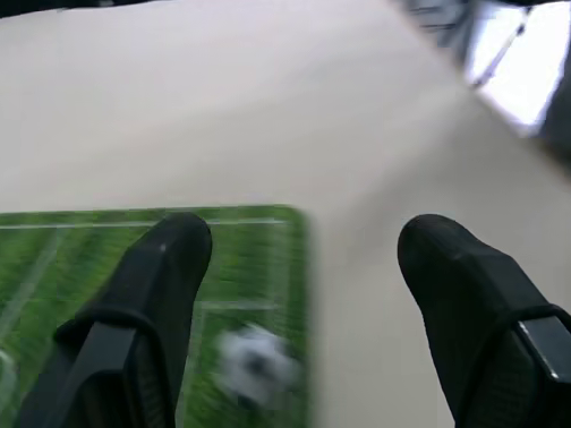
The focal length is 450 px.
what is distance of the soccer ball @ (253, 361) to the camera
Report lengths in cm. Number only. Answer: 15.3
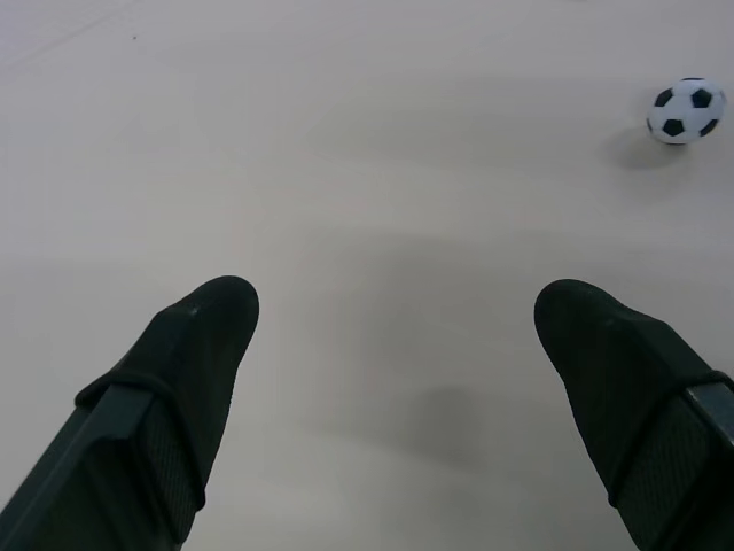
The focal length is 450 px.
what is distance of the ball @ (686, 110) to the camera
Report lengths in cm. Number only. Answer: 15.6
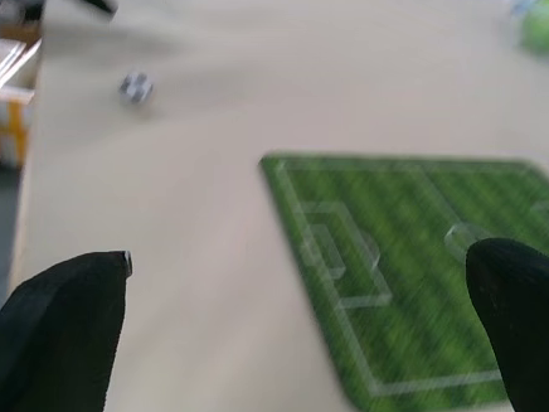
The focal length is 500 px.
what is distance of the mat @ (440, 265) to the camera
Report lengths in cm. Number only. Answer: 28.7
